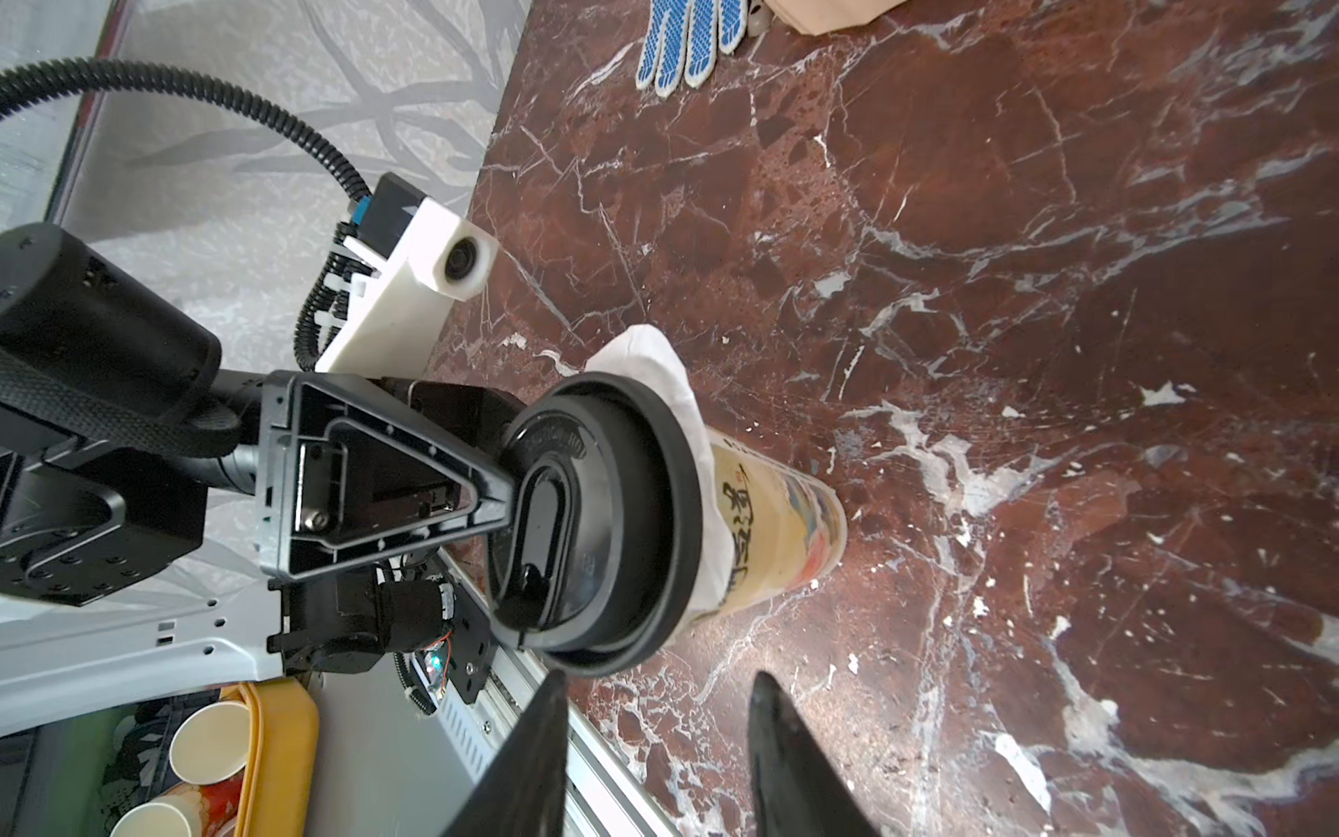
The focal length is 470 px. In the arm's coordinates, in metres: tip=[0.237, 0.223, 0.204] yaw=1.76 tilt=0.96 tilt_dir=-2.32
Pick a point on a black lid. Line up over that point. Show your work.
Black lid: pixel (593, 565)
Spot straight below the gripper: (902, 610)
Error right in the picture ~ -0.033 m
Error up in the picture ~ 0.022 m
Picture right, in the arm's axes = (cos(yaw), sin(yaw)) = (cos(1.76), sin(1.76)) = (-0.188, 0.982)
Picture up, in the arm's axes = (-sin(yaw), cos(yaw)) = (-0.982, -0.188)
Move = error right * picture right + error up * picture up = -0.033 * (-0.188, 0.982) + 0.022 * (-0.982, -0.188) = (-0.015, -0.037) m
Goal = tip + move = (0.237, 0.223) + (-0.015, -0.037) = (0.222, 0.186) m
Length of the move = sqrt((-0.015)**2 + (-0.037)**2) = 0.040 m
Lined up already (within 0.02 m)? 0.040 >= 0.02, so no
